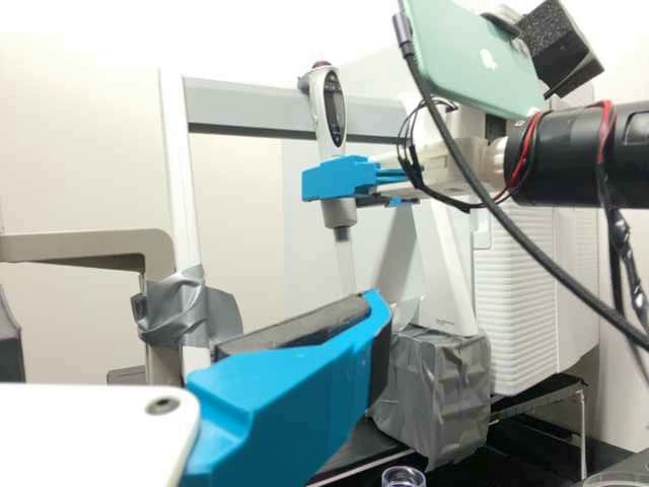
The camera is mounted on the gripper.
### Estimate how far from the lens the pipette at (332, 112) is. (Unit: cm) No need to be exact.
Approx. 45 cm.

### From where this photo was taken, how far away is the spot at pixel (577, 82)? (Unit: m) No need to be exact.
Approx. 0.47 m.

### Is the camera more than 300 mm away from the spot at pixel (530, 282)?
Yes.

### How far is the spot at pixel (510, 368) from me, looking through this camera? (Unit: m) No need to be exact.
Approx. 0.49 m.

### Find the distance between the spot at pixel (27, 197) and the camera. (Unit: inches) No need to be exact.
Approx. 36 in.

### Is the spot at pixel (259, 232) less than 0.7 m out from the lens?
No.

